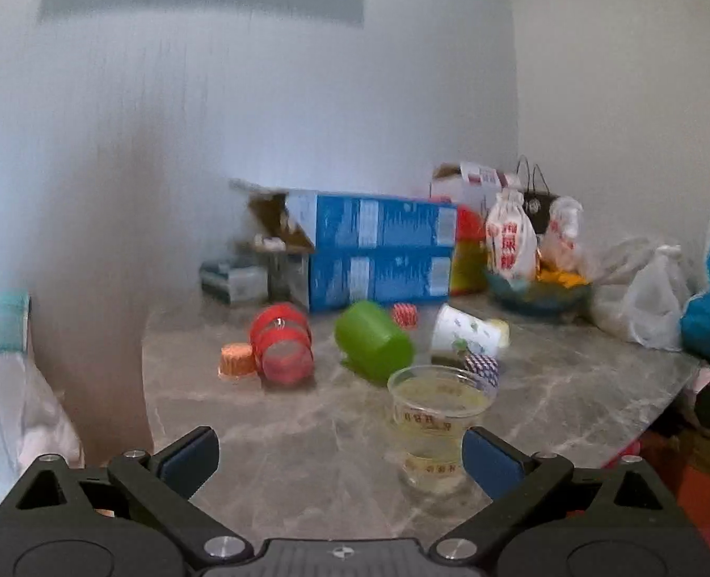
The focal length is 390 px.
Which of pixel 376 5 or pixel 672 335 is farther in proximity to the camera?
pixel 376 5

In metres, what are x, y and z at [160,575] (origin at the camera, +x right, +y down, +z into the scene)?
(-0.030, 0.043, 0.042)

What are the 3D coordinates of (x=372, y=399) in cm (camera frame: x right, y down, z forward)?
(1.8, 11.1, 38.4)

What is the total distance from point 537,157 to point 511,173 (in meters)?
0.110

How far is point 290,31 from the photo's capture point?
30.50 inches

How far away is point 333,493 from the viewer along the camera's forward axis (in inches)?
9.64

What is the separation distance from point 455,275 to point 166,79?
0.748m

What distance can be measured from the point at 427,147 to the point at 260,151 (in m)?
0.462

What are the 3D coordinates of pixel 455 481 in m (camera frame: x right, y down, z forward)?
(0.075, 0.138, 0.255)

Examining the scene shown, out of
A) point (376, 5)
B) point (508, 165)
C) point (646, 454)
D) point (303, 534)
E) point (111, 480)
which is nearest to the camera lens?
point (111, 480)

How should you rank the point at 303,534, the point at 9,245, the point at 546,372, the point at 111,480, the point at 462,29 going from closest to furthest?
1. the point at 111,480
2. the point at 303,534
3. the point at 546,372
4. the point at 9,245
5. the point at 462,29

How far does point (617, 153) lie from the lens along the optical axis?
2.918 ft

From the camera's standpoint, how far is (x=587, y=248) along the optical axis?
67.6 cm

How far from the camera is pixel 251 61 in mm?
753

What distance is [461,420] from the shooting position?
23.1 centimetres

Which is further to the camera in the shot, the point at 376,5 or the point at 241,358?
the point at 376,5

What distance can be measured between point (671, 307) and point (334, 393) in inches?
25.05

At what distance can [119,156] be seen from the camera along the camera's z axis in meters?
0.660

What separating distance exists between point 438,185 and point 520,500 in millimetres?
1040

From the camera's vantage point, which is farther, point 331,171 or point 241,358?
point 331,171

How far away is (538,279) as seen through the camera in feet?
2.169

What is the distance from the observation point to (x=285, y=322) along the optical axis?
416 millimetres

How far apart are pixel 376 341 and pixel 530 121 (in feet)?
3.639
